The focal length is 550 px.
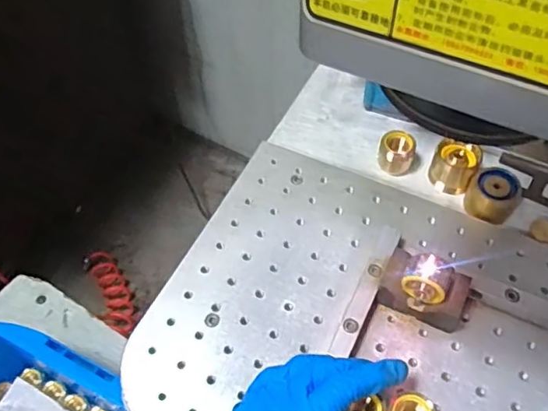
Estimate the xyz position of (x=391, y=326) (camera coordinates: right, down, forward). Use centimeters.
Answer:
(8.8, 9.1, 41.2)

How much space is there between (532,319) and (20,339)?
51.1 centimetres

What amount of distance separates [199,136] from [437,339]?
1044 millimetres

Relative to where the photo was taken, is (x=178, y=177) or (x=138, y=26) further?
(x=178, y=177)

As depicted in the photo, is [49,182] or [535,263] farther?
[49,182]

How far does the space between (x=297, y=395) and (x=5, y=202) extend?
88.7 cm

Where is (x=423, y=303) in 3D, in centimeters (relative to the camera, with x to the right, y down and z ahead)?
(10.8, 7.1, 39.9)

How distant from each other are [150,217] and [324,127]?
2.940ft

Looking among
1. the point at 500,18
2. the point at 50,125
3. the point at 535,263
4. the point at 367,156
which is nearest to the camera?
the point at 500,18

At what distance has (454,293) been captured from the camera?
396 millimetres

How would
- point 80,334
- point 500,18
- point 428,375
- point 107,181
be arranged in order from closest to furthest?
point 500,18
point 428,375
point 80,334
point 107,181

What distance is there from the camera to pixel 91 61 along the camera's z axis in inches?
41.75

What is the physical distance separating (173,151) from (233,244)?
927mm

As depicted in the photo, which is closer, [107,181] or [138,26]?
[138,26]

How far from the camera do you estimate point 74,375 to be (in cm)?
66.4

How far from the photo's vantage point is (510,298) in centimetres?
40.7

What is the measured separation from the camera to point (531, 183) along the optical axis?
49.2cm

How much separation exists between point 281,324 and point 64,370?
0.365 metres

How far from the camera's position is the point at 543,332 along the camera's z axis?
0.404 m

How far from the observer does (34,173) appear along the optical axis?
1078mm

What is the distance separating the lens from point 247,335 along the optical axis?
1.336 feet

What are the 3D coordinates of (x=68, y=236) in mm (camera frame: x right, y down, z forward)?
(-447, 67, 1220)

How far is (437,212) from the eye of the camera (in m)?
0.471
